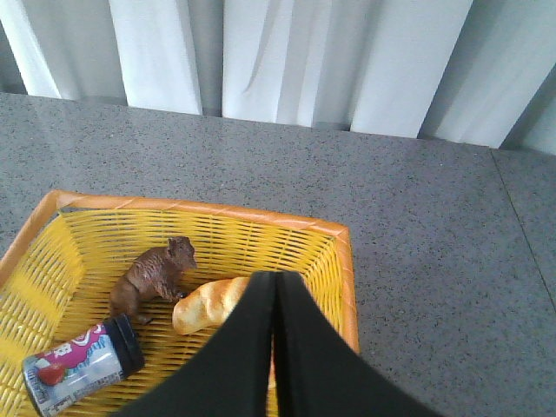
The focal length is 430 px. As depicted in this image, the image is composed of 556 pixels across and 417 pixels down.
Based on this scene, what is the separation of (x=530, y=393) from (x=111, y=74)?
604 mm

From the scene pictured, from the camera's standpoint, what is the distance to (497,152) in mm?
613

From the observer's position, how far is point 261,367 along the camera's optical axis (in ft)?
0.227

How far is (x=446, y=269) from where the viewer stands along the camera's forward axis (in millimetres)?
473

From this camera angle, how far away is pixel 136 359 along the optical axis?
335 mm

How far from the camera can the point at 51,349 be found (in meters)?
0.331

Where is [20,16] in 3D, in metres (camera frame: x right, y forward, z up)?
(-0.290, 0.491, 0.208)

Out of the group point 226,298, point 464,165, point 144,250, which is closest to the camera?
point 226,298

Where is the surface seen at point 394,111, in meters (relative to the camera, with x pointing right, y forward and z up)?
(0.160, 0.575, 0.116)

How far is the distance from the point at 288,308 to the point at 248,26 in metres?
0.455

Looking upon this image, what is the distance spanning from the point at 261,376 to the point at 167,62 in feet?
1.712

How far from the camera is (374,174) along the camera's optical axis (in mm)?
558

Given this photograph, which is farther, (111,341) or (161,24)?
(161,24)

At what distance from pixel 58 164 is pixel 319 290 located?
1.118ft

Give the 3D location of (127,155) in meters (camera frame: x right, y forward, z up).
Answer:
(-0.184, 0.534, 0.054)

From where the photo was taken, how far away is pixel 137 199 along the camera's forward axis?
16.02 inches

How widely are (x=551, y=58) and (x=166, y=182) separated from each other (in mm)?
473

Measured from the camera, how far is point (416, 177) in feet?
1.840

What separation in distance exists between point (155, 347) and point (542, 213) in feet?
1.595

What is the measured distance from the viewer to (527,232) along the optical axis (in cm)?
52.1

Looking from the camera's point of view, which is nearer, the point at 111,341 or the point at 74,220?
the point at 111,341

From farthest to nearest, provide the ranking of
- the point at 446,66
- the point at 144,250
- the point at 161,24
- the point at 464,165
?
the point at 464,165
the point at 446,66
the point at 161,24
the point at 144,250

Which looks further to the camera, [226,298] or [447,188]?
[447,188]
